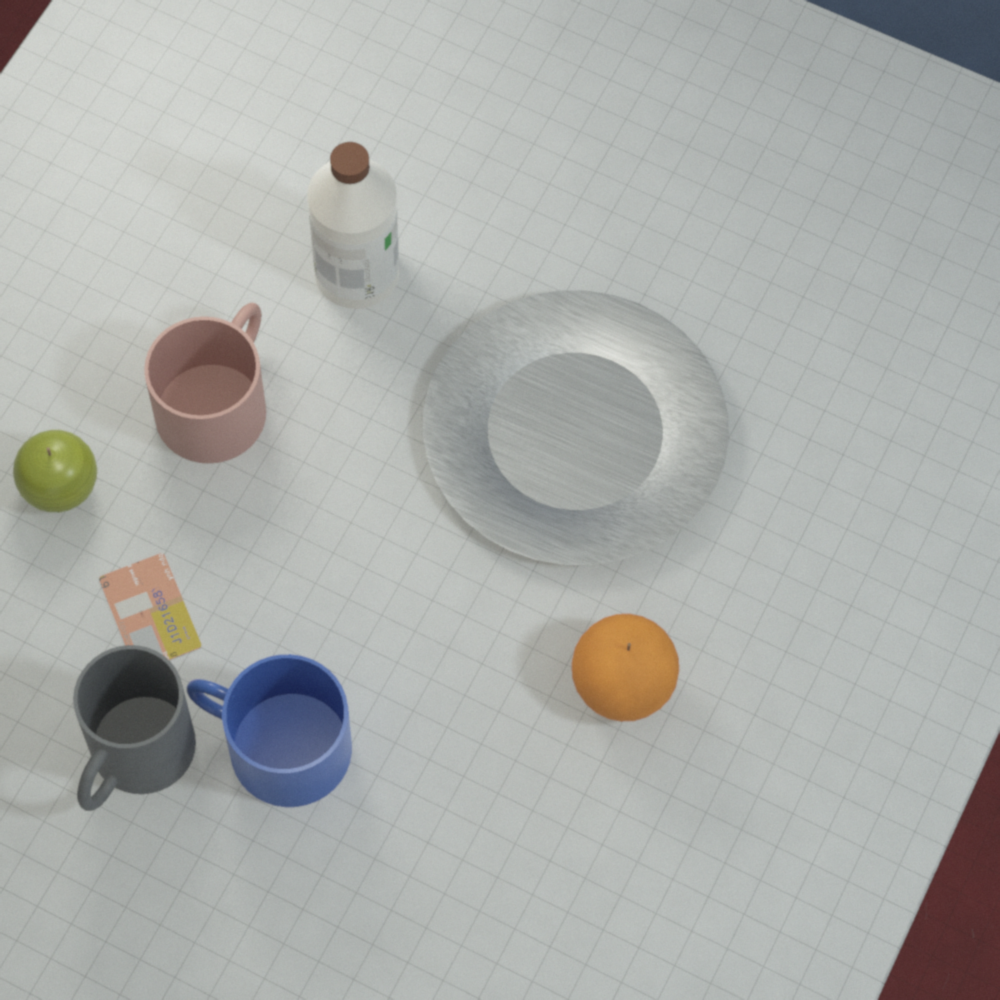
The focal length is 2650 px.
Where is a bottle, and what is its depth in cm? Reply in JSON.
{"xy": [354, 228], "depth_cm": 204.3}
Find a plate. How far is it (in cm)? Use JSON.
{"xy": [575, 427], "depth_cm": 210.9}
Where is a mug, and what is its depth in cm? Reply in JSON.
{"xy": [132, 713], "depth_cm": 200.2}
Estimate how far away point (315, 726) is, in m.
2.000
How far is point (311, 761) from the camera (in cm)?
198.9
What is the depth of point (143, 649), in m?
1.917
